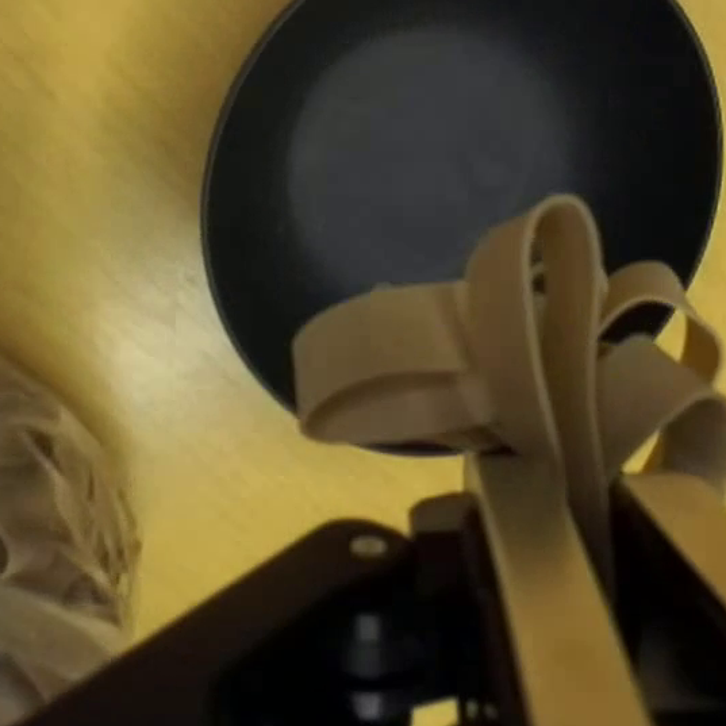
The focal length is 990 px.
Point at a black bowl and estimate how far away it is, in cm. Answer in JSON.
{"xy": [430, 145], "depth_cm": 35.9}
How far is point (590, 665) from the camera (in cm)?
9.1
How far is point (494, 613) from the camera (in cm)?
9.9
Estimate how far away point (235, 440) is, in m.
0.395
